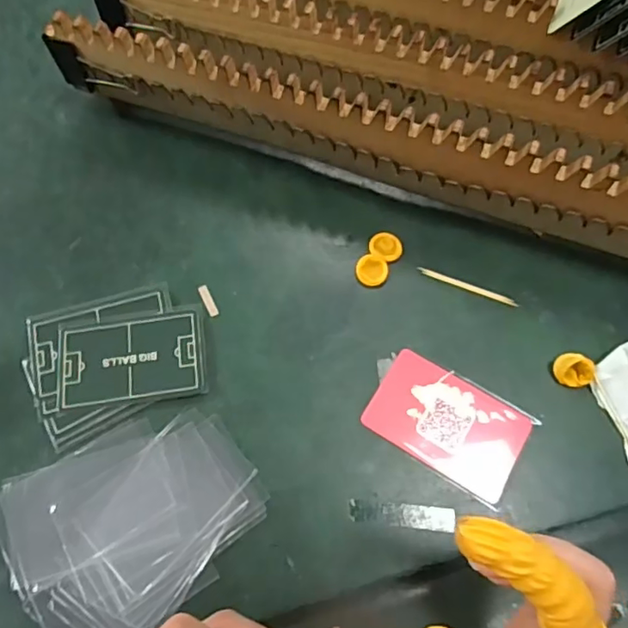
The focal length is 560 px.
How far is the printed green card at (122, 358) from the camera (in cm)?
33.8
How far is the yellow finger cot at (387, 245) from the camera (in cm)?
36.6
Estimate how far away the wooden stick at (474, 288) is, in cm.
35.5
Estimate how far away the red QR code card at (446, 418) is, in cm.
32.6
